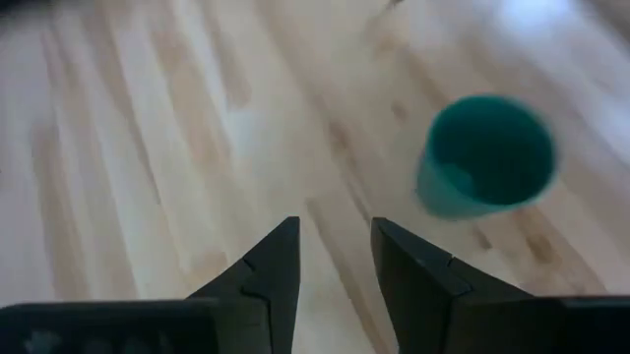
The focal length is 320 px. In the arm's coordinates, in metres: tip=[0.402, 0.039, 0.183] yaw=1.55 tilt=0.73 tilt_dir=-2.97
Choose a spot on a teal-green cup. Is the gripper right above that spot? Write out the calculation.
Teal-green cup: at (486, 170)
Spot straight below the gripper: (360, 269)
Offset right in the picture ~ 0.110 m
Offset up in the picture ~ 0.077 m
Picture right, in the arm's axes = (cos(yaw), sin(yaw)) = (cos(1.55), sin(1.55)) = (0.021, 1.000)
Picture up, in the arm's axes = (-sin(yaw), cos(yaw)) = (-1.000, 0.021)
Move = offset right * picture right + offset up * picture up = 0.110 * (0.021, 1.000) + 0.077 * (-1.000, 0.021) = (-0.075, 0.112) m
Goal = tip + move = (0.402, 0.039) + (-0.075, 0.112) = (0.327, 0.151) m
Length of the move = sqrt((-0.075)**2 + 0.112**2) = 0.135 m
Lined up (within 0.02 m)? 0.135 >= 0.02, so no
